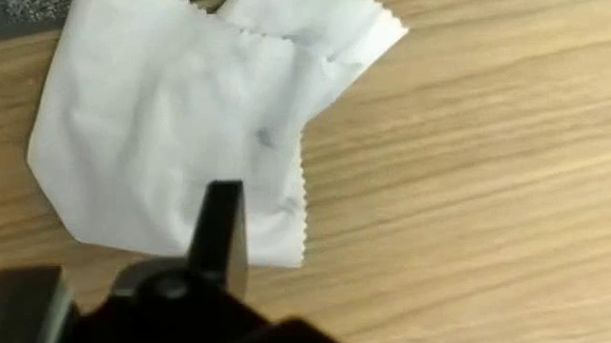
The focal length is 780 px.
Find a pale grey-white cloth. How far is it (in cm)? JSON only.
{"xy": [160, 115], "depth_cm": 26.4}
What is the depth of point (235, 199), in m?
0.146
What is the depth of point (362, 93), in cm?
27.4
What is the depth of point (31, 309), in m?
0.105
